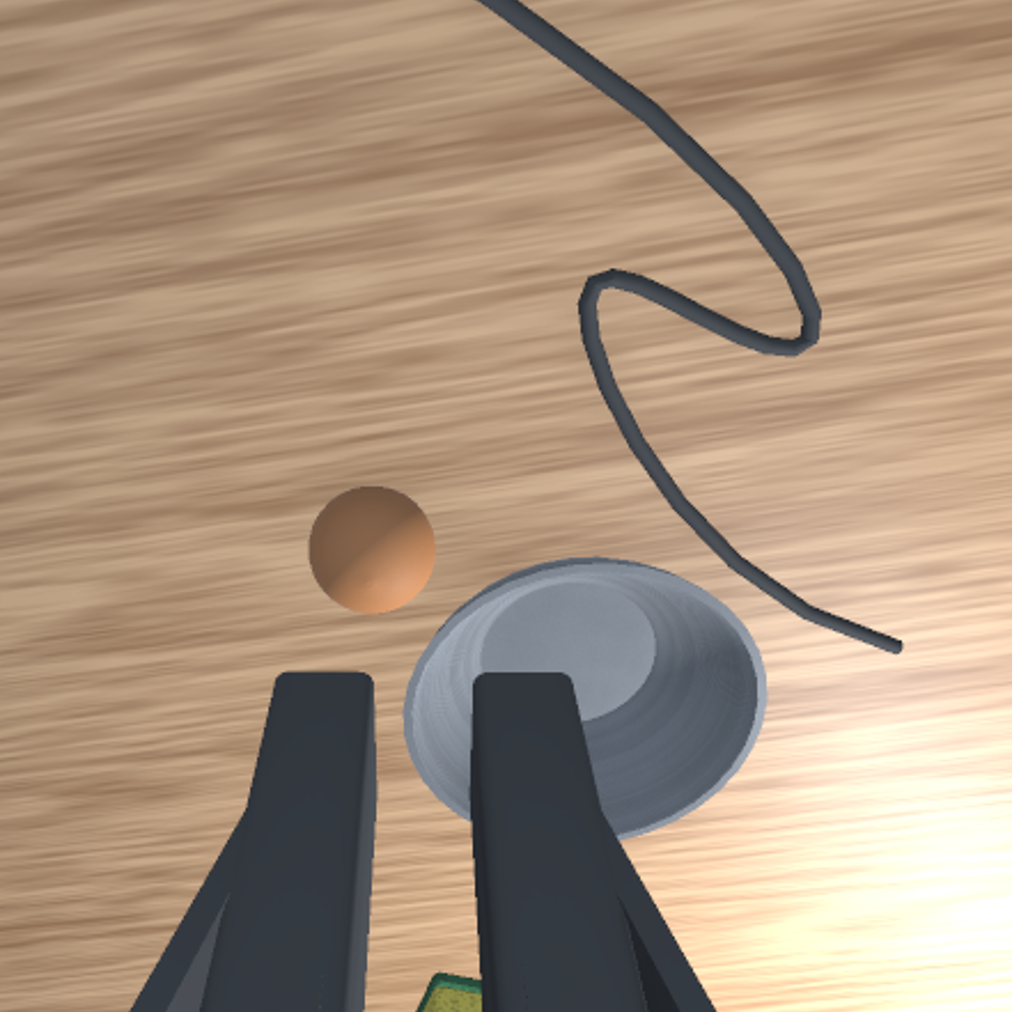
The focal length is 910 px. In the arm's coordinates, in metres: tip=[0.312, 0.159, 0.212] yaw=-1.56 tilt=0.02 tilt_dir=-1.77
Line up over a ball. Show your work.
Ball: at (372, 549)
Spot straight below the gripper: (412, 296)
Gap right in the picture ≈ -0.012 m
Gap up in the picture ≈ -0.064 m
Picture right, in the arm's axes = (cos(yaw), sin(yaw)) = (cos(-1.56), sin(-1.56)) = (0.011, -1.000)
Picture up, in the arm's axes = (-sin(yaw), cos(yaw)) = (1.000, 0.011)
Move = gap right × picture right + gap up × picture up = -0.012 × (0.011, -1.000) + (-0.064) × (1.000, 0.011) = (-0.064, 0.011) m
Goal = tip + move = (0.312, 0.159) + (-0.064, 0.011) = (0.248, 0.170) m
Length of the move = √((-0.064)² + 0.011²) = 0.065 m
Lined up already (within 0.02 m)? 0.065 ≥ 0.02, so no
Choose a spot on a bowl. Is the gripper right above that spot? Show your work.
Bowl: at (627, 671)
Spot straight below the gripper: (412, 296)
Gap right in the picture ≈ 0.077 m
Gap up in the picture ≈ -0.136 m
Picture right, in the arm's axes = (cos(yaw), sin(yaw)) = (cos(-1.56), sin(-1.56)) = (0.011, -1.000)
Picture up, in the arm's axes = (-sin(yaw), cos(yaw)) = (1.000, 0.011)
Move = gap right × picture right + gap up × picture up = 0.077 × (0.011, -1.000) + (-0.136) × (1.000, 0.011) = (-0.135, -0.078) m
Goal = tip + move = (0.312, 0.159) + (-0.135, -0.078) = (0.177, 0.081) m
Length of the move = √((-0.135)² + (-0.078)²) = 0.156 m
Lined up (within 0.02 m)? 0.156 ≥ 0.02, so no
